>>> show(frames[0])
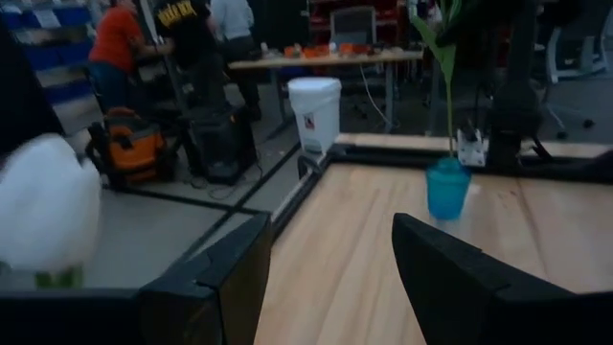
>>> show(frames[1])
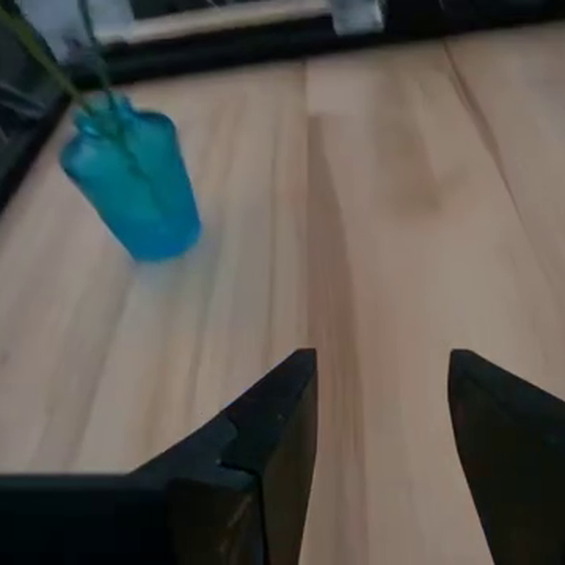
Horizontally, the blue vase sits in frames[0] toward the right.
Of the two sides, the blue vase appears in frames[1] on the left.
